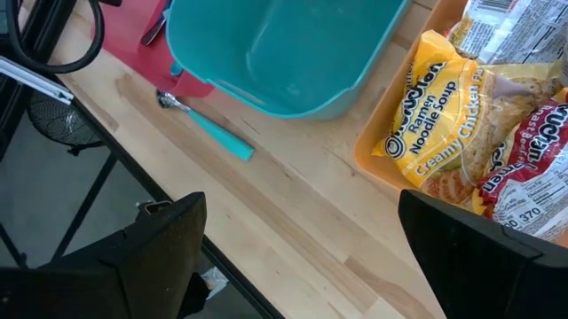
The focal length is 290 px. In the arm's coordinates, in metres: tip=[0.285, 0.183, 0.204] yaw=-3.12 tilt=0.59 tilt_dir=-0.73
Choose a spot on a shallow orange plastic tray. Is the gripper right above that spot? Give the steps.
Shallow orange plastic tray: at (380, 159)
Where the gripper would land: (381, 181)
Error right in the picture ≈ 0.001 m
Error up in the picture ≈ 0.022 m
Picture right, in the arm's axes = (cos(yaw), sin(yaw)) = (cos(-3.12), sin(-3.12)) = (-1.000, -0.022)
Picture up, in the arm's axes = (-sin(yaw), cos(yaw)) = (0.022, -1.000)
Move = error right × picture right + error up × picture up = 0.001 × (-1.000, -0.022) + 0.022 × (0.022, -1.000) = (-0.001, -0.022) m
Target = tip + move = (0.285, 0.183) + (-0.001, -0.022) = (0.284, 0.161) m
Distance to move = √((-0.001)² + (-0.022)²) = 0.022 m
Lined up (within 0.02 m)? 0.022 ≥ 0.02, so no
